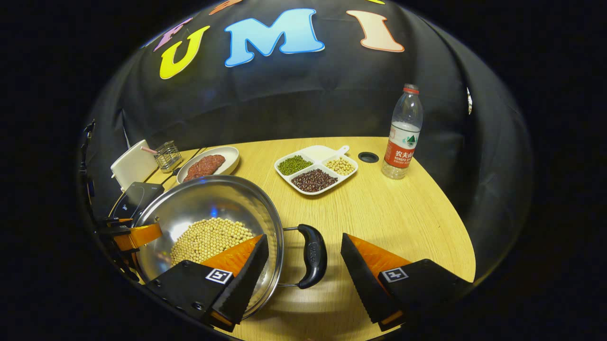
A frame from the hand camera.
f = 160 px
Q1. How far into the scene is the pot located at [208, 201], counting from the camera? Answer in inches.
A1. 9.5 in

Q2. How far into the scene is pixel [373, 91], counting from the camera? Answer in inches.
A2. 16.3 in

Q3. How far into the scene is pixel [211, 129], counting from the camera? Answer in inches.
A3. 21.8 in

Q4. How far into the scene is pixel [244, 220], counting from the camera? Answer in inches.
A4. 8.8 in

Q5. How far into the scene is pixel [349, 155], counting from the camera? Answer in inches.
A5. 16.0 in

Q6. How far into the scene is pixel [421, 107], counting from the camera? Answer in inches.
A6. 7.8 in

